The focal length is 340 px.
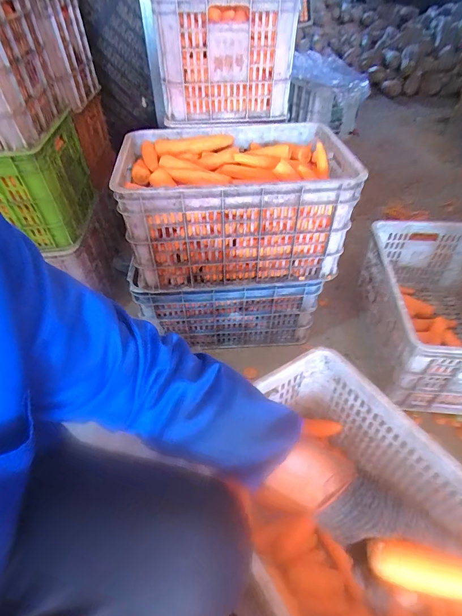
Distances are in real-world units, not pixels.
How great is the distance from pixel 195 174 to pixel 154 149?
0.238m

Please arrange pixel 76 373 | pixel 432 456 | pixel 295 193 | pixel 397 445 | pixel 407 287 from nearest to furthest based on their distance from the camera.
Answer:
pixel 76 373 → pixel 432 456 → pixel 397 445 → pixel 295 193 → pixel 407 287

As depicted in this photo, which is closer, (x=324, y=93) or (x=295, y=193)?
(x=295, y=193)

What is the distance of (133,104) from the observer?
1.533 metres

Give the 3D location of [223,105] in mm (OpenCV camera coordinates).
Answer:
(-22, -581, 985)

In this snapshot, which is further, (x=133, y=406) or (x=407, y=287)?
(x=407, y=287)

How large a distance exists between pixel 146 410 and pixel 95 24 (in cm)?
161.6

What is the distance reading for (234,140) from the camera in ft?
3.140

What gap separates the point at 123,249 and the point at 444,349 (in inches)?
41.97

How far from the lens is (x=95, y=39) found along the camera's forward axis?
1.362m

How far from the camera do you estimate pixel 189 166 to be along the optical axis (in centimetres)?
79.9

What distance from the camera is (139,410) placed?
37.2 cm

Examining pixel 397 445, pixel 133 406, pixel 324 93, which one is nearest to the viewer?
pixel 133 406

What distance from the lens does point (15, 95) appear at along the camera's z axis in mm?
756

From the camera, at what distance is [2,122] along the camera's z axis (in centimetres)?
75.3

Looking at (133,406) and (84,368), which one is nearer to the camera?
(84,368)

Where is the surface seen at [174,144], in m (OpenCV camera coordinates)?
(-0.152, -0.440, 0.925)

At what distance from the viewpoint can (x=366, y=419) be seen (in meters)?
0.701

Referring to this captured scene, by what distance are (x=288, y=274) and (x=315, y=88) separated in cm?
180.4

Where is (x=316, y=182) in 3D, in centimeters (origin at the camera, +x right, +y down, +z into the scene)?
(17.7, -25.8, 70.7)

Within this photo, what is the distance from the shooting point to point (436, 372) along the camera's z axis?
809 millimetres

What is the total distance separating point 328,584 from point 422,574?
419mm

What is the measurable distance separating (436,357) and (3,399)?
0.808 m
